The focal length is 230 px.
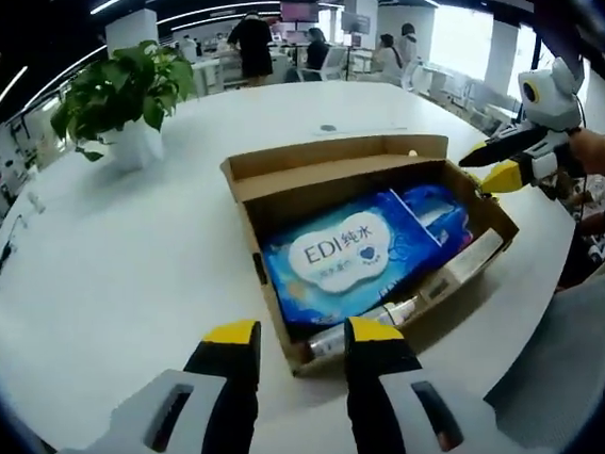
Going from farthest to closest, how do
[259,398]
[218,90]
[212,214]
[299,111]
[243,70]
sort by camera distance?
[218,90] > [243,70] > [299,111] > [212,214] > [259,398]

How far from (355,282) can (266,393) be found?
13.8 centimetres

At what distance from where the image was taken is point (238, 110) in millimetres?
641

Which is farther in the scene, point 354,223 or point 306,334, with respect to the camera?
point 354,223

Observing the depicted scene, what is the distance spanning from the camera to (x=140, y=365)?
16.4cm

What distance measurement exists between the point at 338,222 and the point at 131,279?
28.4 centimetres

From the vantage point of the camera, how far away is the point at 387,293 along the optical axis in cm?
20.1

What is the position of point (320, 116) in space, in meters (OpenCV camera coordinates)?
(0.050, -0.311, 0.581)

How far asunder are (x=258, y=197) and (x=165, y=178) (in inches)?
11.99

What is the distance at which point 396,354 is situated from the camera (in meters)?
0.08

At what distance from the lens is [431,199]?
0.870ft

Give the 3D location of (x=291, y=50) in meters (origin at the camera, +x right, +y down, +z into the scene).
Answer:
(-0.179, -2.765, 2.737)

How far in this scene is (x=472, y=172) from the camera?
0.42 meters

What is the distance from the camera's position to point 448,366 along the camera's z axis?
168 mm

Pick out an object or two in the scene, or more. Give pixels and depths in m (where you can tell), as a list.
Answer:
- round white table [114, 276]: 0.235 m
- potted plant [125, 90]
- cardboard shoe box [274, 185]
- small tube [329, 342]: 0.172 m

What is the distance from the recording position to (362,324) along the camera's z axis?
10.6 cm

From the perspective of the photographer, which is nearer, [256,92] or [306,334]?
[306,334]

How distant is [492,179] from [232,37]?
9.213 feet
